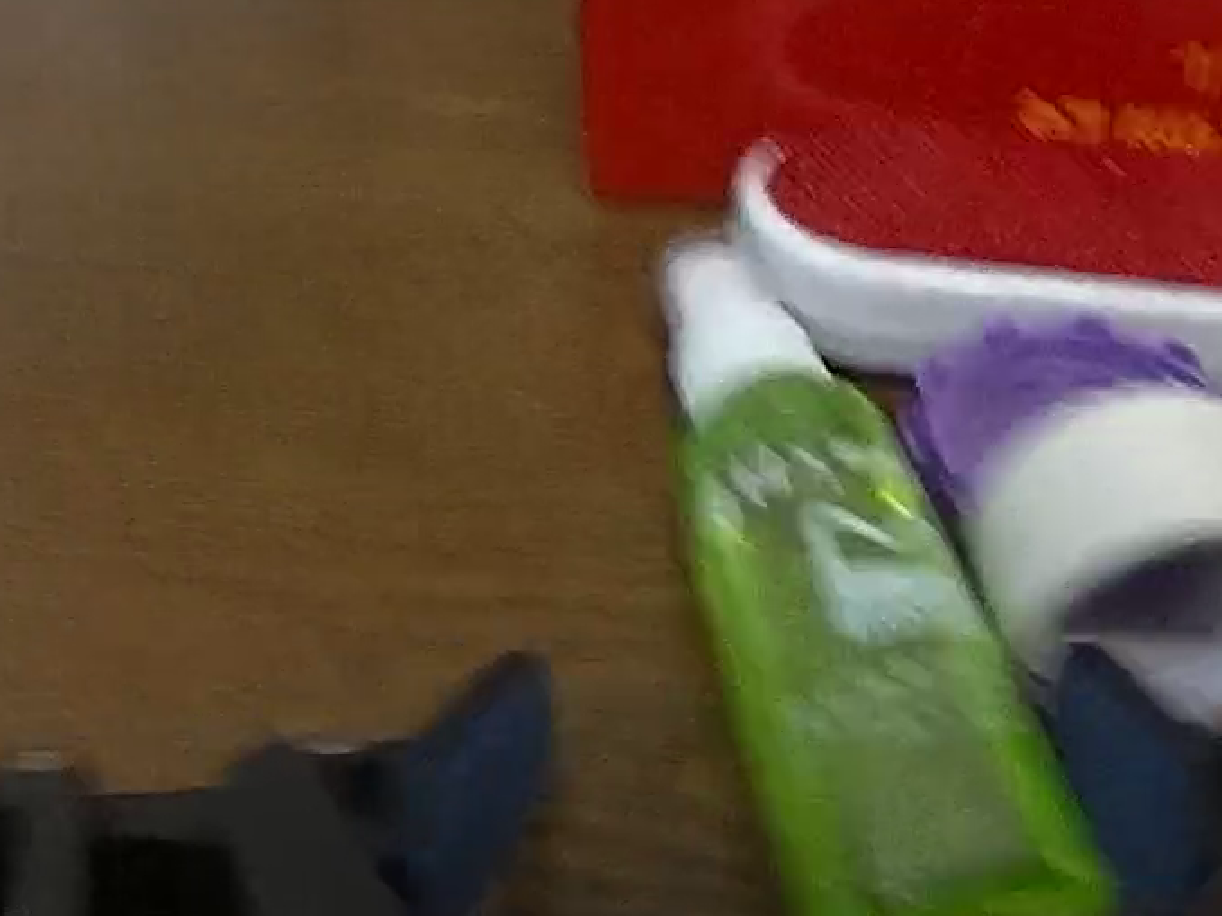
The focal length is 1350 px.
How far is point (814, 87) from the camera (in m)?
0.246
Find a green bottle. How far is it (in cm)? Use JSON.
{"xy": [945, 875], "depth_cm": 12.7}
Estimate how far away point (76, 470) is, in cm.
20.1
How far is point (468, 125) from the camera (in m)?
0.303
